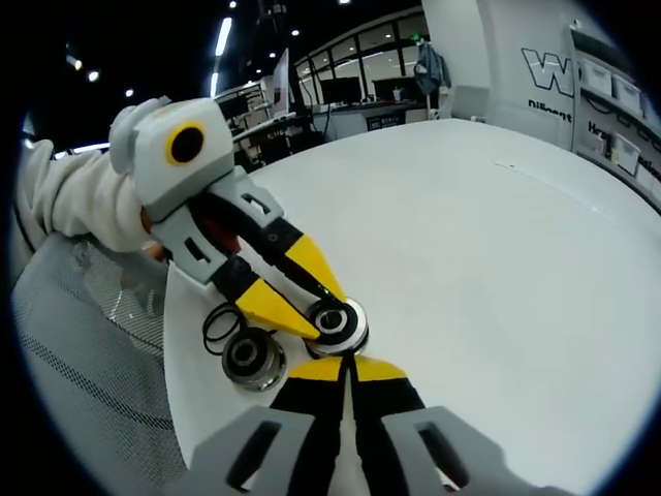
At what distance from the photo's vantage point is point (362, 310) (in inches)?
5.05

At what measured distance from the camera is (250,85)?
3.793m

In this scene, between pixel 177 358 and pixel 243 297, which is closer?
pixel 243 297

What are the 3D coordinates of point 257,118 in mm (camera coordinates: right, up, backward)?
(-1707, 2754, -3578)

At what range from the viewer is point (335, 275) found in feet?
0.604

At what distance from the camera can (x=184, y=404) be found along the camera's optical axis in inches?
4.10

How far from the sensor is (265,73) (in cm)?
370.2

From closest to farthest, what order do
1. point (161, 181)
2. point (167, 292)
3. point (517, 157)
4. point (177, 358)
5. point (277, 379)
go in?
point (161, 181)
point (277, 379)
point (177, 358)
point (167, 292)
point (517, 157)

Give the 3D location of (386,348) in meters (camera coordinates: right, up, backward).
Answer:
(0.028, -0.059, -0.126)

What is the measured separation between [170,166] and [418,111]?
2.506m

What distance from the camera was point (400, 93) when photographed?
75.91 inches

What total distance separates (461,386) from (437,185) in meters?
0.258

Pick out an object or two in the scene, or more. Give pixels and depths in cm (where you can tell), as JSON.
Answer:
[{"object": "wheel", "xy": [340, 323], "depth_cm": 12.3}, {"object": "shelves", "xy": [617, 105]}]

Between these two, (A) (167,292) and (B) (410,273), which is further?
(A) (167,292)

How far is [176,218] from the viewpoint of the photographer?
112 millimetres

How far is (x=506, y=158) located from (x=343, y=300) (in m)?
0.473

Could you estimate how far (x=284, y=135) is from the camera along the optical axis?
298.8 centimetres

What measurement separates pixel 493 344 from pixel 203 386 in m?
0.205
